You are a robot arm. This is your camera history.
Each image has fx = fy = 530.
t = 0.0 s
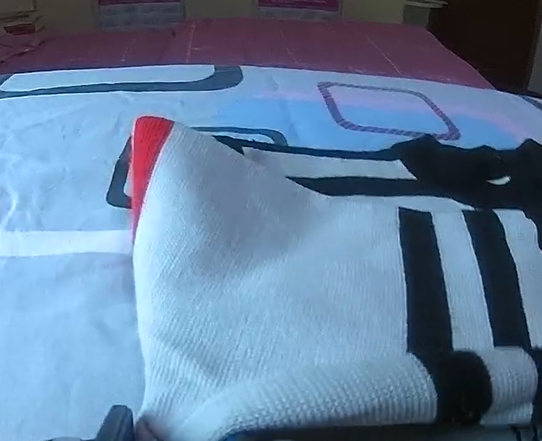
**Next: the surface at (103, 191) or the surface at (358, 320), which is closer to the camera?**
The surface at (358, 320)

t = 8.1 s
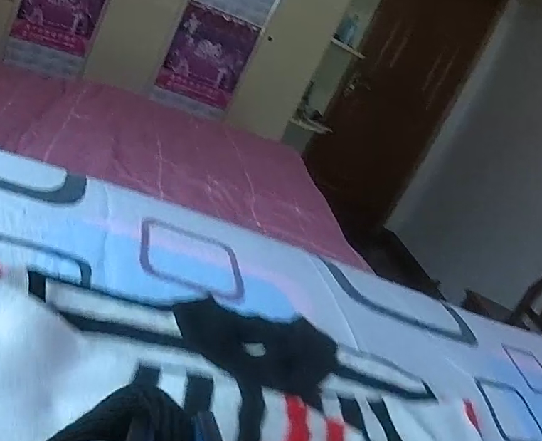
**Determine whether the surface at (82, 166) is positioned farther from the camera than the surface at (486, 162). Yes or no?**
No

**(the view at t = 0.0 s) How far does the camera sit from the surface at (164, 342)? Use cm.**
16.1 cm

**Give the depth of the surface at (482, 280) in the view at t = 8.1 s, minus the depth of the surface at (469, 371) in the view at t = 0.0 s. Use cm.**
277.6 cm

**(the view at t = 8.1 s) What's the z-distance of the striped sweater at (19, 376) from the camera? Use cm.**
26.2 cm

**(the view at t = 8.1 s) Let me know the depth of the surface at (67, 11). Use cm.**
221.9 cm

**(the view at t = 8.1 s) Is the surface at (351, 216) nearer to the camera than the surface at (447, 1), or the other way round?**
The surface at (447, 1)

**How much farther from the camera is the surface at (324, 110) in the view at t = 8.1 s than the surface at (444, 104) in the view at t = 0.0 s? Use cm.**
276.0 cm

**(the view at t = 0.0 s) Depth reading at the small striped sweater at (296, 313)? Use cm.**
18.6 cm

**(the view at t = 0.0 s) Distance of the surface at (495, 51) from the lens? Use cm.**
310.6 cm

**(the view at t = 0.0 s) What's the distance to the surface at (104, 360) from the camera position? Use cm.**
17.7 cm

